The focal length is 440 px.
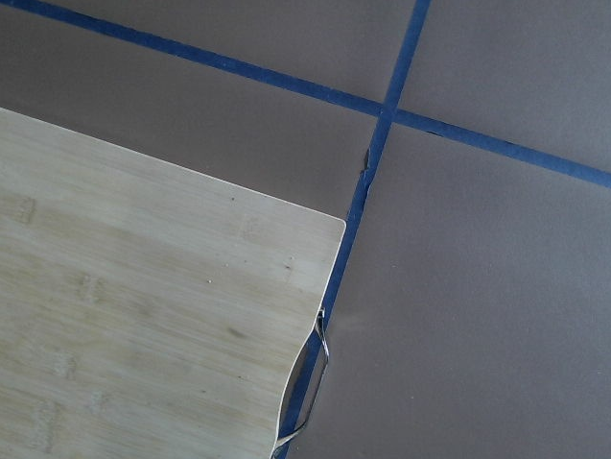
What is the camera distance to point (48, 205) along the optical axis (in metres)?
0.318

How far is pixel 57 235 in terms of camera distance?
1.044 ft

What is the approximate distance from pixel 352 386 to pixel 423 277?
9.5 cm

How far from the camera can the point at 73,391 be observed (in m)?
0.319

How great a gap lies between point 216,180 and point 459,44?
201 millimetres

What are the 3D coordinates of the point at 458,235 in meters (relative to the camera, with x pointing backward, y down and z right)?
(-0.322, 0.005, 0.112)

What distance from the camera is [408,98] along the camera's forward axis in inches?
12.65

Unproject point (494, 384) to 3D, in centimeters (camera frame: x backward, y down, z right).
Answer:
(-32.4, 11.3, 13.8)

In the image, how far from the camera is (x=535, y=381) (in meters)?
0.323

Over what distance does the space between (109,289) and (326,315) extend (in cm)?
15.7

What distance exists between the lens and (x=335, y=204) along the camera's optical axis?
323mm

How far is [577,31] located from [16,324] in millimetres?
457

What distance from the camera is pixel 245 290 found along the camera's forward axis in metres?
0.316

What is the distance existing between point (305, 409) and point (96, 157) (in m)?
0.237

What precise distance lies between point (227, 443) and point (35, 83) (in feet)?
0.982

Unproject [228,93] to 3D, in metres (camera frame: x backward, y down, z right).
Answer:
(-0.325, -0.099, -0.056)

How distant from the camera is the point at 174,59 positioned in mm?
326

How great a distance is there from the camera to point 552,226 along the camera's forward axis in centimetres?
32.0
